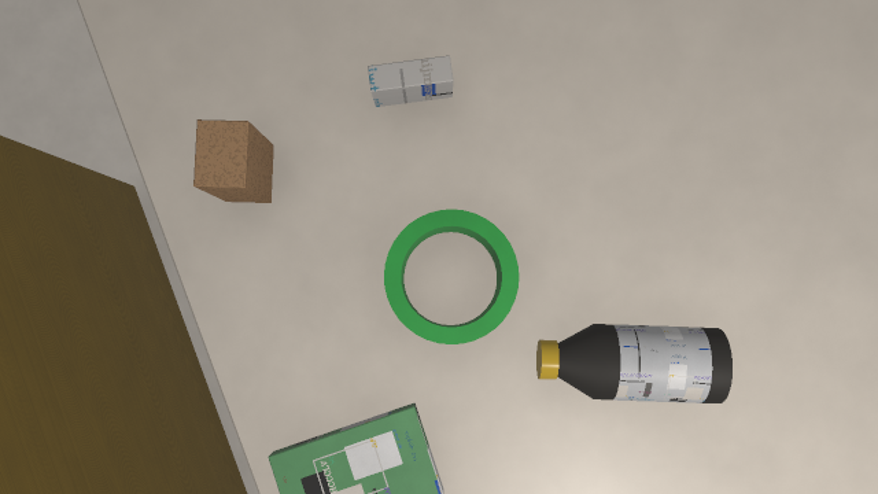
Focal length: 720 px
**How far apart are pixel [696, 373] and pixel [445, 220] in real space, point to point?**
Approx. 21.6 cm.

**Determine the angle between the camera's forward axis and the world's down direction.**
Approx. 4 deg.

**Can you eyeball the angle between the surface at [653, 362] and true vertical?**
Approx. 85 deg.

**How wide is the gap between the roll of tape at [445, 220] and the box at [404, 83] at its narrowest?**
Approx. 9.8 cm.

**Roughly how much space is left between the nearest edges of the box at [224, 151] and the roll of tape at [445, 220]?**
Approx. 10.9 cm.

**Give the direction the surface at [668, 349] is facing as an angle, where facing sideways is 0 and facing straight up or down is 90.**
Approx. 63 deg.

